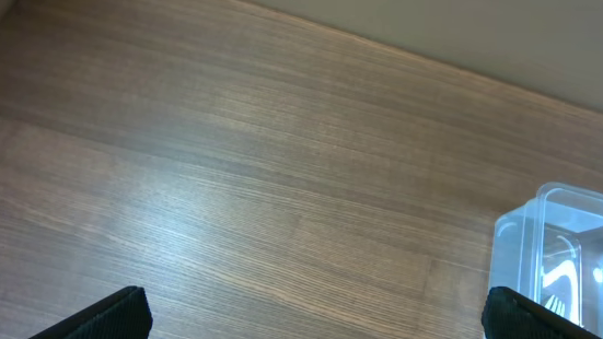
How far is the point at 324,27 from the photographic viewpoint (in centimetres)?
52.4

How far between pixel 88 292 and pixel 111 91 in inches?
9.87

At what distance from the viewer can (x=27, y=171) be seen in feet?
1.425

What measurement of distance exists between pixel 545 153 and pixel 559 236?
114 mm

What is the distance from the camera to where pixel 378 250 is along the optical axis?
1.351ft

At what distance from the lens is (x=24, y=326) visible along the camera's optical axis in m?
0.375

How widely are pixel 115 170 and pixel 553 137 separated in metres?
0.576

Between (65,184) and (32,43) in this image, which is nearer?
(65,184)

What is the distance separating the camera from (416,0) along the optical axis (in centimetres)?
43.9

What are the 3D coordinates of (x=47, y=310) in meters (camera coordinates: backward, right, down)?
(-0.381, -0.266, 0.148)

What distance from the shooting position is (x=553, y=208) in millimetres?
376

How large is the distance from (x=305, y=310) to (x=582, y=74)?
467 mm

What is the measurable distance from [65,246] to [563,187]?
533 mm

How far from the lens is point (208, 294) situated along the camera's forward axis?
39.0cm

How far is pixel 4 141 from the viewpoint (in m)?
0.447

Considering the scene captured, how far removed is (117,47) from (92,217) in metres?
0.236

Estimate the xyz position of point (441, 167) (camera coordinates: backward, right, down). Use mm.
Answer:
(-451, 182, -2)

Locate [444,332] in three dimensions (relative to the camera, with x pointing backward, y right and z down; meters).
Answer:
(-0.382, 0.160, 0.183)

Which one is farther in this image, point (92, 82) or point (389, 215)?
point (92, 82)

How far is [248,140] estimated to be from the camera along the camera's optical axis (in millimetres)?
456

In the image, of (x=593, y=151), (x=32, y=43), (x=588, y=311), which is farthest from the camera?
(x=32, y=43)

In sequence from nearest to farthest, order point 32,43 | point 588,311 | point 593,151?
point 588,311 → point 593,151 → point 32,43

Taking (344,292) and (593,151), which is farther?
(593,151)
